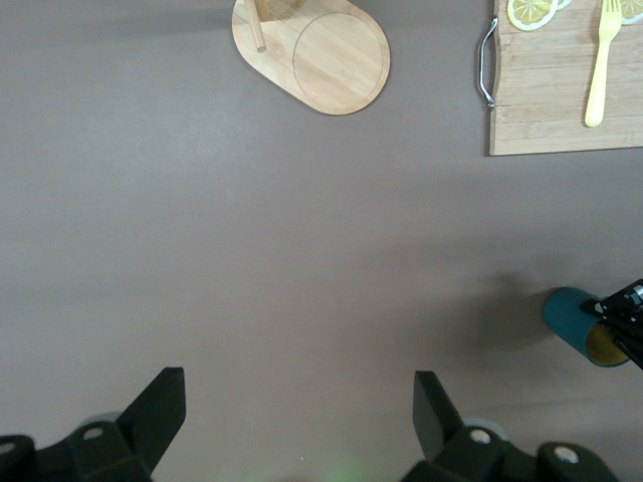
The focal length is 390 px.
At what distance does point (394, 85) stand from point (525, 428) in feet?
1.94

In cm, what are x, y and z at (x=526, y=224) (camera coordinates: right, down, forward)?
(30.0, -3.1, 57.4)

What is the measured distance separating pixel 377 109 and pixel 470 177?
165 millimetres

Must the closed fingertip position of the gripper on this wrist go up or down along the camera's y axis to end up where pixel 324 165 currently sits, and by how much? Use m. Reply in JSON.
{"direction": "up", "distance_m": 0.176}

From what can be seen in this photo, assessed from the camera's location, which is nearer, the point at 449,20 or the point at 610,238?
the point at 449,20

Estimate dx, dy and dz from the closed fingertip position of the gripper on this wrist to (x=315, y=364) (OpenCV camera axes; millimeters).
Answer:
(-4, 128, 459)

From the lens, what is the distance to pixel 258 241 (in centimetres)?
57.8

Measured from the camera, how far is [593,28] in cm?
49.8

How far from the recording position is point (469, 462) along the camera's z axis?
0.10 metres

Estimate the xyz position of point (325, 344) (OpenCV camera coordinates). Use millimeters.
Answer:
(1, 158, 615)

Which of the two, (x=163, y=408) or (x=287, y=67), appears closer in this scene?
(x=163, y=408)

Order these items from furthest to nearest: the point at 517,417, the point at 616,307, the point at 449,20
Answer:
the point at 517,417
the point at 449,20
the point at 616,307

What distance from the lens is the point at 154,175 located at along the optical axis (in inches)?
21.88

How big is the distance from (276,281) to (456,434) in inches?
19.41

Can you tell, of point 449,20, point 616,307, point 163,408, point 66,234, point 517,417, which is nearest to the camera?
point 163,408

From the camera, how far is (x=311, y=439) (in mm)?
655

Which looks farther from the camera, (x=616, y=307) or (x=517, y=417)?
(x=517, y=417)

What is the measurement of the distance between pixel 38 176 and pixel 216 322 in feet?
1.09

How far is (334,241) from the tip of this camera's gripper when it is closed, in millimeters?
420

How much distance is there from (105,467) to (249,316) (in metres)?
0.52

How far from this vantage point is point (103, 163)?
1.811 ft

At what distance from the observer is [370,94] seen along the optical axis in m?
0.52

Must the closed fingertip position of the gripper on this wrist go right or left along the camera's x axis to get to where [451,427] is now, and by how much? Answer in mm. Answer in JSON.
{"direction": "right", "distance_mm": 48}

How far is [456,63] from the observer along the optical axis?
0.52 m

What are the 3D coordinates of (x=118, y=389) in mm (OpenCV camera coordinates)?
(-338, 236, 633)

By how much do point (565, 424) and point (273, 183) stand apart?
622 millimetres

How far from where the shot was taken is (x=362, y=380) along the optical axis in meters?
0.63
